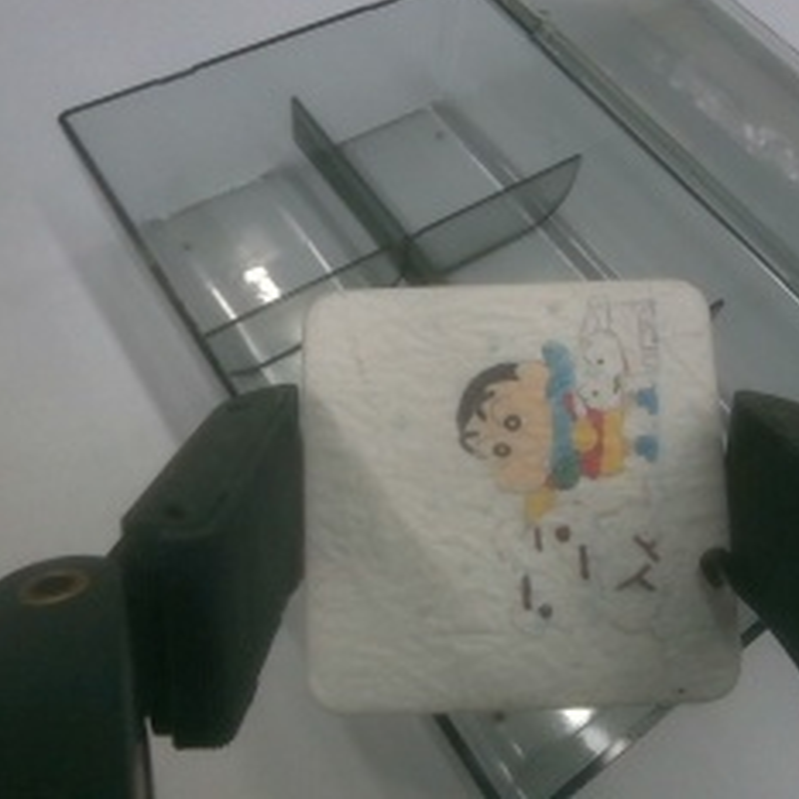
To grasp the white square towel, what opening width is needed? ~48 millimeters.
